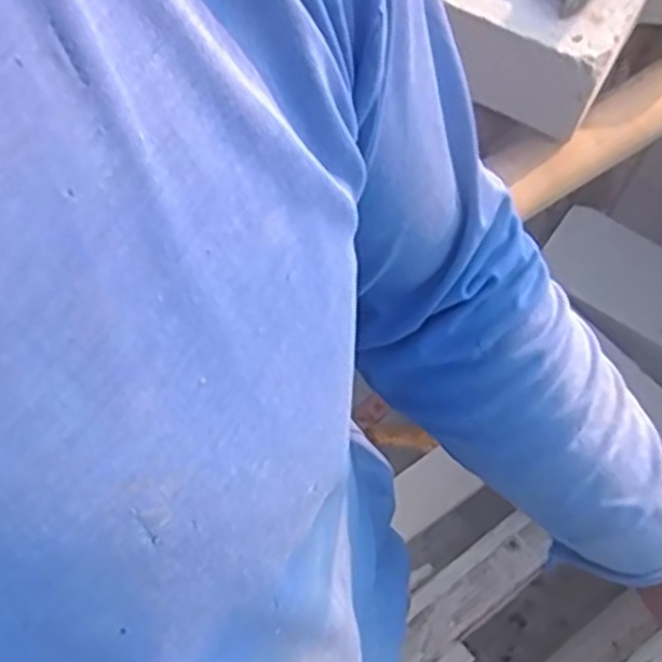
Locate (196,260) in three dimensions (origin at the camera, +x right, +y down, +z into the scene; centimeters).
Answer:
(-2.8, -1.4, 17.0)

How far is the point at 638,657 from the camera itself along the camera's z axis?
1.219 m

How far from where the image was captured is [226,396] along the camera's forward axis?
0.182 meters

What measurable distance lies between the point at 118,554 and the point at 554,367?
0.241m

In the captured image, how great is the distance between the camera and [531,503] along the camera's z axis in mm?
396

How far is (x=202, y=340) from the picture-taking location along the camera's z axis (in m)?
0.174

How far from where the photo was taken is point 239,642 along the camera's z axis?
0.228 meters

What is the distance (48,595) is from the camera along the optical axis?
6.62 inches

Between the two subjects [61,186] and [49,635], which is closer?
[61,186]

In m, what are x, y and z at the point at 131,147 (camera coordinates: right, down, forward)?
(-0.037, -0.033, 0.156)

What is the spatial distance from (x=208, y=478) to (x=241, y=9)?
0.102m

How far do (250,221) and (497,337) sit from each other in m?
0.201

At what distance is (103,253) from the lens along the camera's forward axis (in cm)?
15.5

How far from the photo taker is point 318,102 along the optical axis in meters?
0.195

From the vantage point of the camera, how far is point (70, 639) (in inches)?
7.09

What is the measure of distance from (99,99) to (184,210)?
25 millimetres

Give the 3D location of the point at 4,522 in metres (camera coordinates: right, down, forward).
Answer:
(-0.062, 0.037, 0.154)

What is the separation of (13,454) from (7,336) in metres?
0.023

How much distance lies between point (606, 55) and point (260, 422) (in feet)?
2.291
